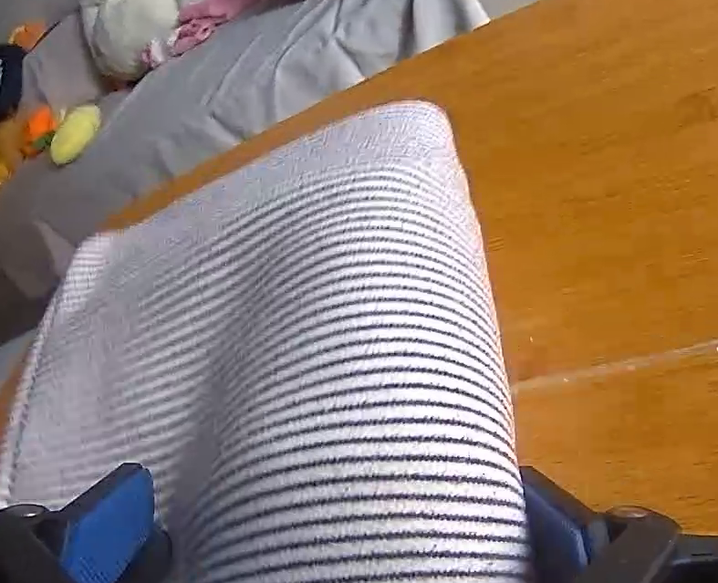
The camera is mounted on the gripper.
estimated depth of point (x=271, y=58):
101.3 centimetres
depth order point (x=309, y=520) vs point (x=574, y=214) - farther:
point (x=574, y=214)
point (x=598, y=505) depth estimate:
15.1 centimetres
